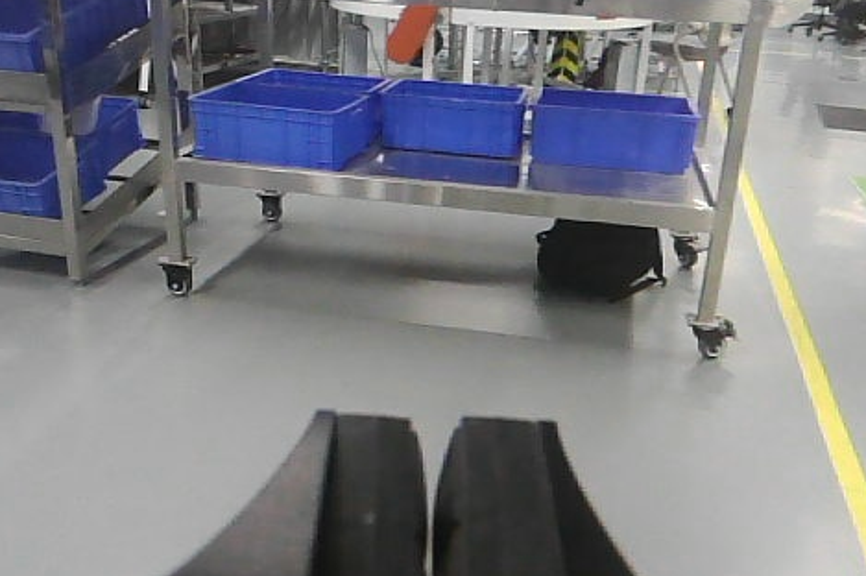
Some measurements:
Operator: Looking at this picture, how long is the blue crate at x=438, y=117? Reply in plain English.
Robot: My estimate is 0.39 m.
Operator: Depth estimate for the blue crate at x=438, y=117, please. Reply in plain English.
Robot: 2.56 m or so.
